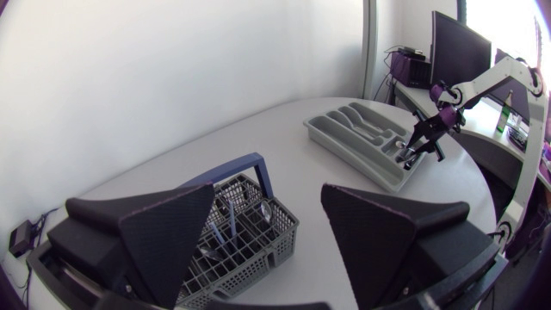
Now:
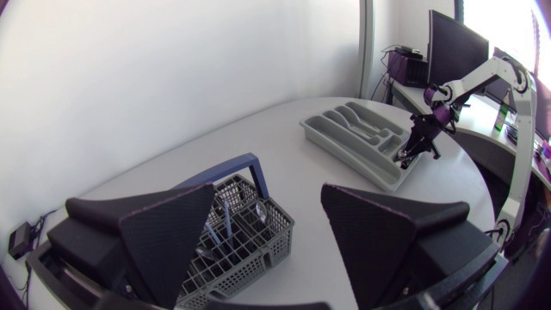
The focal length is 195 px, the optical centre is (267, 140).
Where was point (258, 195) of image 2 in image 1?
[263, 194]
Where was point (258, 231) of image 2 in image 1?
[263, 230]
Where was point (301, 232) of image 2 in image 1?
[306, 231]
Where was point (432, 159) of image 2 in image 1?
[435, 161]
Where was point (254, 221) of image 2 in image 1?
[258, 221]
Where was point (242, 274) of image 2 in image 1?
[246, 274]
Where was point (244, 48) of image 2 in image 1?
[248, 48]
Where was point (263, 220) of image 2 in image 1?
[267, 220]
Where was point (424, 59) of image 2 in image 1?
[427, 60]
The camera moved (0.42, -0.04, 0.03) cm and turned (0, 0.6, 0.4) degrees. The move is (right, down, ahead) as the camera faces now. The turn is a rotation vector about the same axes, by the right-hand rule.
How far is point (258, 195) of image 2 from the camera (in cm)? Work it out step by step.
Same point in image 1: (263, 194)
Lens distortion: small
Corrected for the turn = (263, 194) rotated by (0, -0.6, -0.4) degrees = (261, 194)
Shift in x = 261 − 258 = 3 px, too small to triangulate
Depth by eye ≈ 30.3 cm
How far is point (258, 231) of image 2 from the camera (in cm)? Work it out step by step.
Same point in image 1: (263, 230)
Lens distortion: too large to triangulate
Depth by eye ≈ 25.8 cm
